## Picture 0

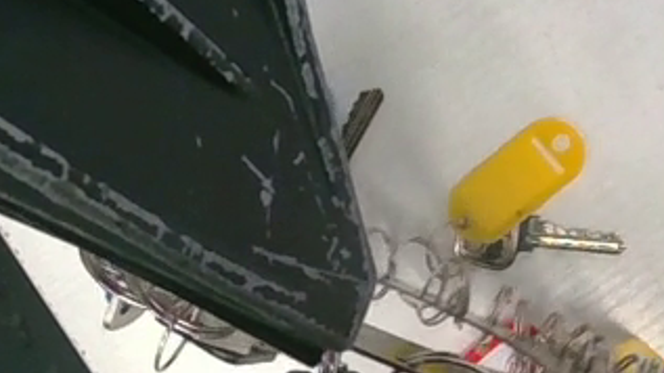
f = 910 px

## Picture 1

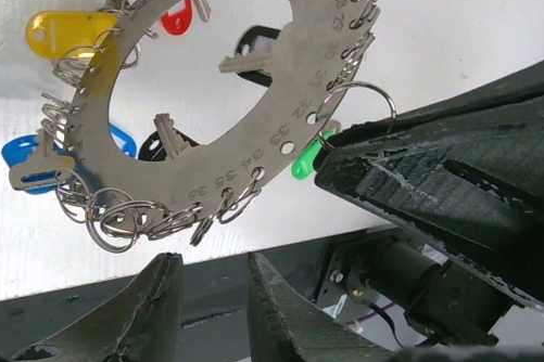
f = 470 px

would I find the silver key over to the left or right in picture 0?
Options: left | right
right

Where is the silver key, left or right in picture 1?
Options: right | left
left

